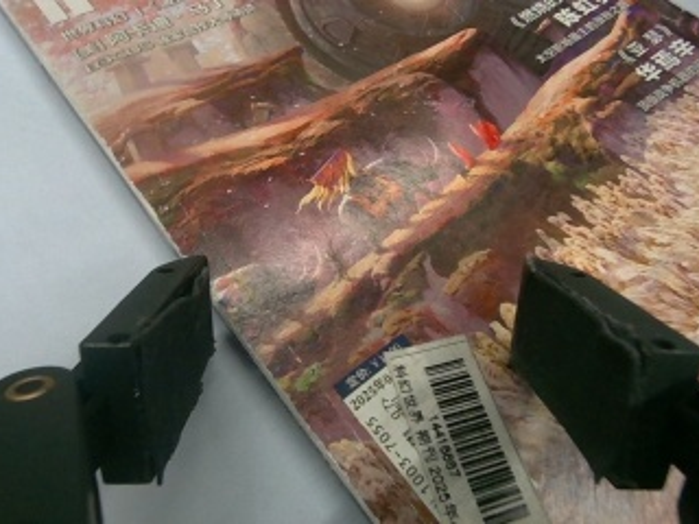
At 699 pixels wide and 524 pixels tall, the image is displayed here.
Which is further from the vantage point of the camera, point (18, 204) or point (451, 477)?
point (18, 204)

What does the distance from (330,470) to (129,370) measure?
0.051 meters

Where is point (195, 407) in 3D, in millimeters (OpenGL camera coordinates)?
(-33, -31, -98)

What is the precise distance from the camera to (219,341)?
106mm

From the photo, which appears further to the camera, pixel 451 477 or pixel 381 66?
pixel 381 66

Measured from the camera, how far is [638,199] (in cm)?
13.4

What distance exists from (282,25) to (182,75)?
0.129 feet

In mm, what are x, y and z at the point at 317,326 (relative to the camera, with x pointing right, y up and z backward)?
(-7, -15, -107)

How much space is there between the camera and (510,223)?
12.5 cm

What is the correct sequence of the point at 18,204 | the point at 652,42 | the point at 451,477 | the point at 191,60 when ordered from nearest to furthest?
the point at 451,477 < the point at 18,204 < the point at 191,60 < the point at 652,42

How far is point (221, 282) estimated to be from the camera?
10.9cm

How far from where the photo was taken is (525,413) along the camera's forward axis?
0.328 feet

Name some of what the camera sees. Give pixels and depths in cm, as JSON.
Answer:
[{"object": "barcode label", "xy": [448, 431], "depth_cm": 10.0}]

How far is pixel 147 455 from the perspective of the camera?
65 mm

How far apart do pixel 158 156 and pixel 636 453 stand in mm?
120

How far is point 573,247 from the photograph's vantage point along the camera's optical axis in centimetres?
12.3

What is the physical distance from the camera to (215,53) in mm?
145
